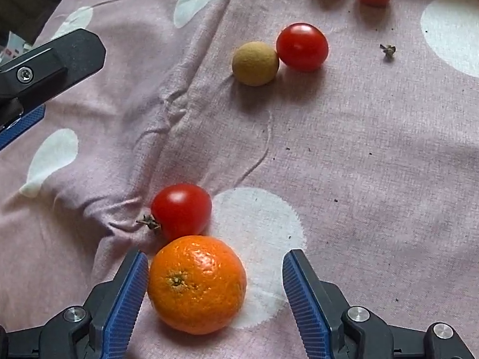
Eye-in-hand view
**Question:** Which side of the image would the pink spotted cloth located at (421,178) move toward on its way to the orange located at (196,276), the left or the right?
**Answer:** Left.

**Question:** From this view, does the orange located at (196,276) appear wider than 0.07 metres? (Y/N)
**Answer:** N.

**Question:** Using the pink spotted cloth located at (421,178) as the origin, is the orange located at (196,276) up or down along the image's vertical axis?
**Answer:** Down.

